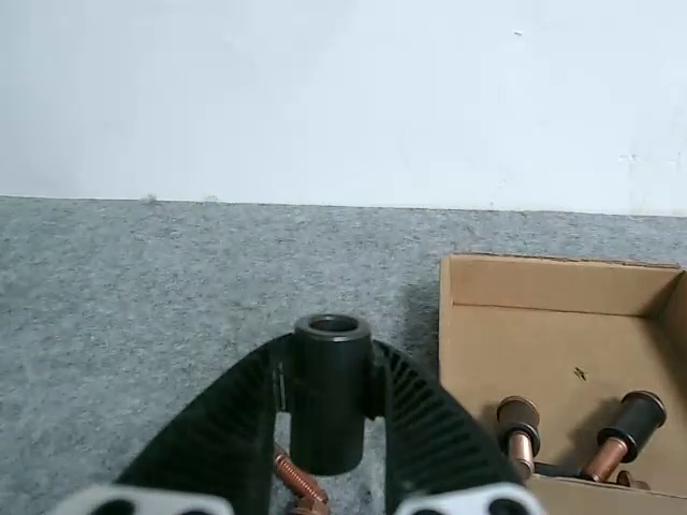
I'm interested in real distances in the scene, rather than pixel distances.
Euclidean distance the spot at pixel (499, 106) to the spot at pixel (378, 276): 18.2 cm.
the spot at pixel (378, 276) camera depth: 36.8 cm.
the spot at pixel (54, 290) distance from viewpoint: 35.6 cm.
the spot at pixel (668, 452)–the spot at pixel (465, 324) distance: 12.6 cm.
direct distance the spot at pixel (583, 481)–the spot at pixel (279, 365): 14.7 cm.
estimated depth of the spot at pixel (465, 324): 31.8 cm.
